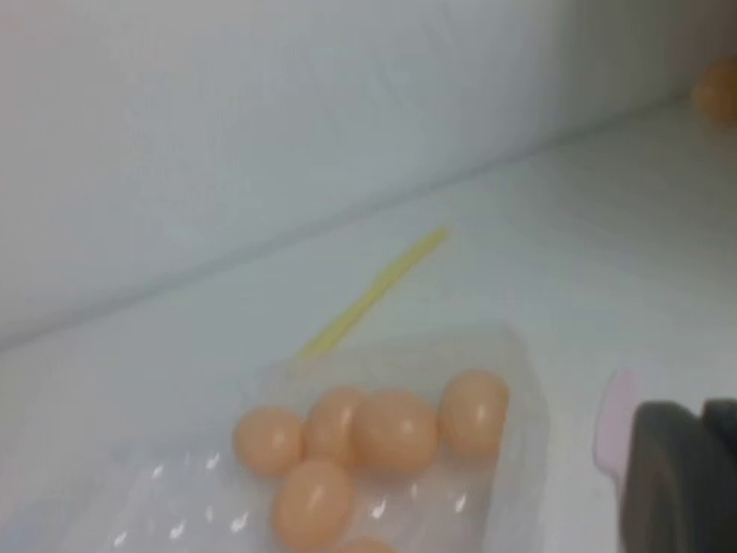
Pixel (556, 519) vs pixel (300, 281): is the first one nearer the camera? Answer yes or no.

yes

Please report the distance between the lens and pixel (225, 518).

around 556 mm

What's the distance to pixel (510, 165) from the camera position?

around 746 mm

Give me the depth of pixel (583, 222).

around 637 mm

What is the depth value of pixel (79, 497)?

around 648 mm

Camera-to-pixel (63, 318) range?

around 867 mm

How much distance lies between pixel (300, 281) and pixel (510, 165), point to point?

around 198 mm

